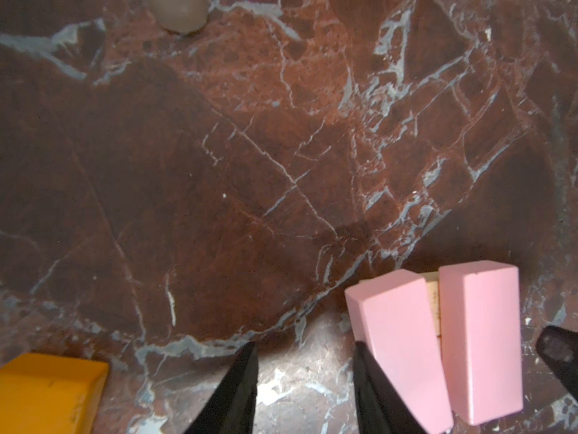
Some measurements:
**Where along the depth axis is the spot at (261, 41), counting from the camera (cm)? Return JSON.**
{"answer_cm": 10.9}

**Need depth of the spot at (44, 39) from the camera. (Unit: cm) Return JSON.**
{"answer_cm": 9.6}

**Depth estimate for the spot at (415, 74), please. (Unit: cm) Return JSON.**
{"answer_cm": 12.2}

